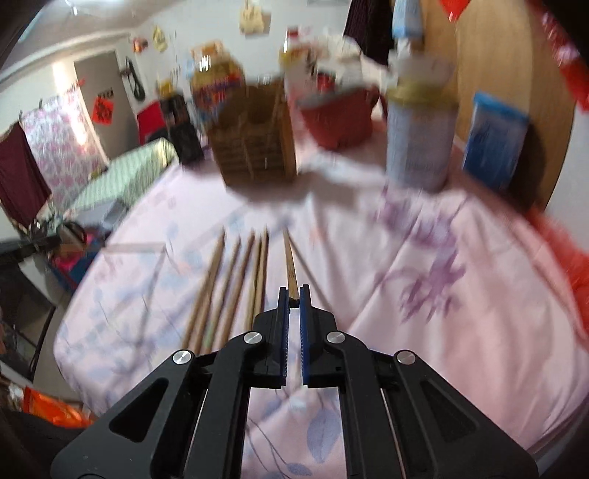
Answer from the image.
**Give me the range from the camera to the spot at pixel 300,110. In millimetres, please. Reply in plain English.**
That's 438 millimetres.

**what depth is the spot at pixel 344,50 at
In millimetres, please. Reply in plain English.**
It's roughly 1695 millimetres from the lens.

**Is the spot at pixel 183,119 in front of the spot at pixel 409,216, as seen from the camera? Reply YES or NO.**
NO.

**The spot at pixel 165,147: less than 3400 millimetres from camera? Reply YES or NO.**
YES.

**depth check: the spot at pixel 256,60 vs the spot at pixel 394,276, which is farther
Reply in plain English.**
The more distant is the spot at pixel 256,60.

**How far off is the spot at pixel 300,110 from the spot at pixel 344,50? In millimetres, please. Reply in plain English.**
Just about 2105 millimetres.

